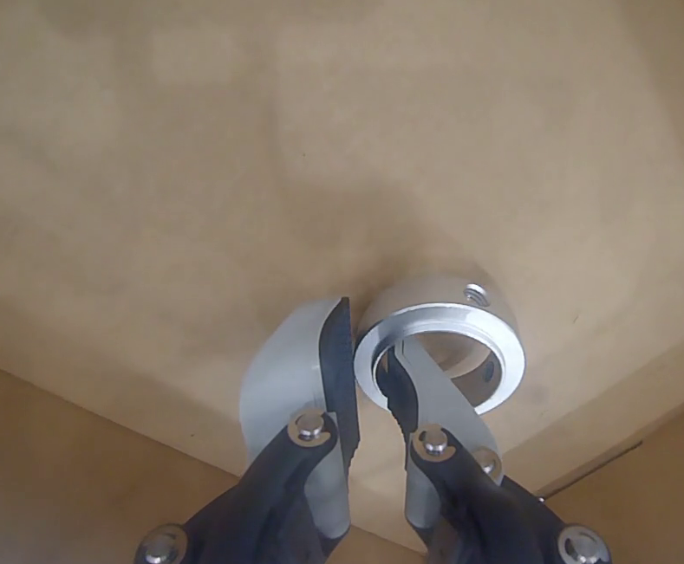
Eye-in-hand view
The distance from the camera to pixel [209, 495] exceeds that to pixel [198, 157] by 0.042 m.
As far as I can tell, pixel [464, 262] is 0.124 m from the camera.
The depth of pixel [630, 71] is 0.102 m.
The z-distance from the camera to pixel [328, 230] is 0.116 m.
Measured point to point, pixel [630, 71] and pixel [198, 157] are 0.108 m apart.
Pixel [401, 448] is at a depth of 0.161 m.
Measured from the camera, pixel [414, 281] is 0.122 m away.
